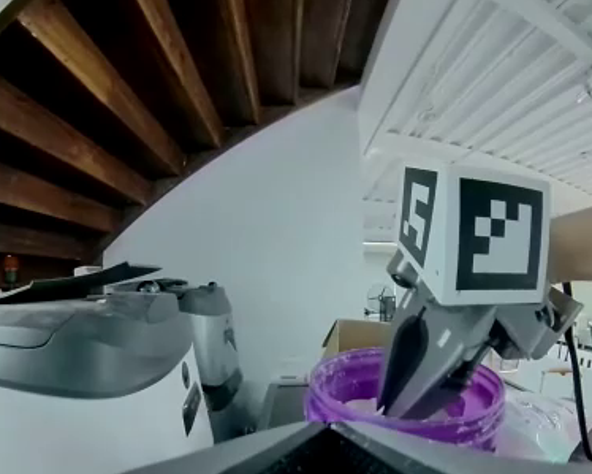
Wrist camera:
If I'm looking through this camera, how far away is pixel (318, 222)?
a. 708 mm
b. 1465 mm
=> b.
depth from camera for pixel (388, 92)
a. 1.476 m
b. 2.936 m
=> a.
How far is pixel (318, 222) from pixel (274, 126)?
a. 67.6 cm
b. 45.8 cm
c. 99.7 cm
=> a.
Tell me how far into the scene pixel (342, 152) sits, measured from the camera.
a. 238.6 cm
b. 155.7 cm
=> b.
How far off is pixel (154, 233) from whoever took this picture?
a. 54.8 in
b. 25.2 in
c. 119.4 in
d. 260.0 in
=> a.
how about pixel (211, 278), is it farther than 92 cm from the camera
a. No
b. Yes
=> b.
